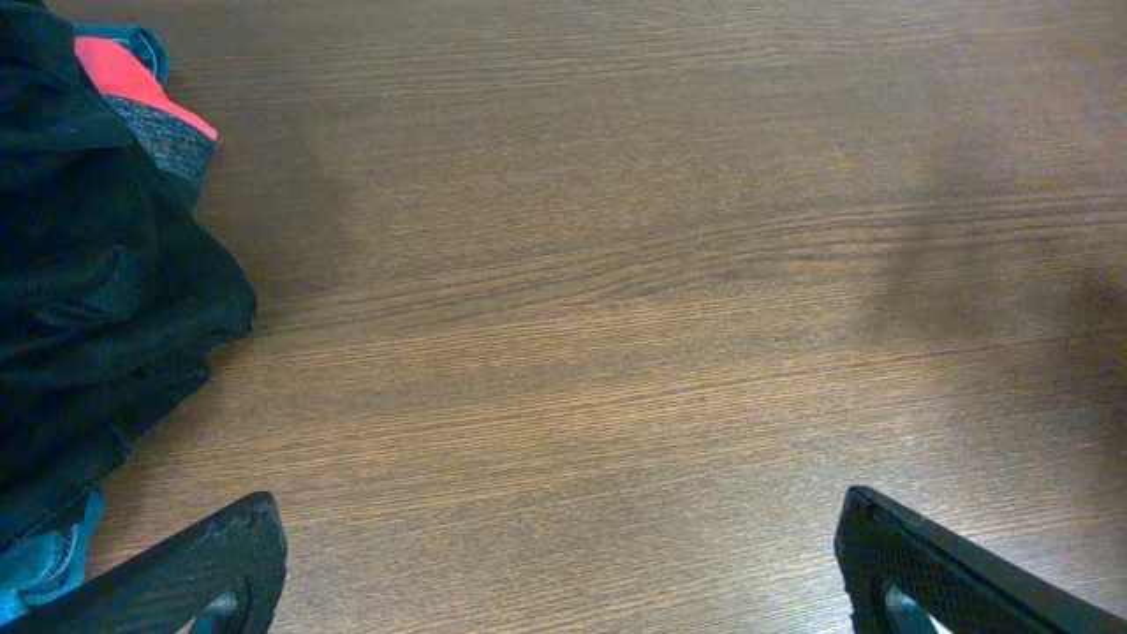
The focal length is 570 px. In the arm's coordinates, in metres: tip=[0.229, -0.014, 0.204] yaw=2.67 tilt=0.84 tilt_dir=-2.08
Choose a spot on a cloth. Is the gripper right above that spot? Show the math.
Cloth: at (127, 296)
Going straight down, the gripper lands at: (542, 539)
Error right in the image ≈ -0.174 m
Error up in the image ≈ 0.090 m
Image right, in the arm's axes = (cos(yaw), sin(yaw)) = (cos(2.67), sin(2.67)) = (-0.891, 0.454)
Image up, in the arm's axes = (-sin(yaw), cos(yaw)) = (-0.454, -0.891)
Move = error right × image right + error up × image up = -0.174 × (-0.891, 0.454) + 0.090 × (-0.454, -0.891) = (0.114, -0.159) m
New position = tip + move = (0.229, -0.014) + (0.114, -0.159) = (0.343, -0.173) m
Length of the move = √(0.114² + (-0.159)²) = 0.196 m
Lined up (within 0.02 m)? 0.196 ≥ 0.02, so no
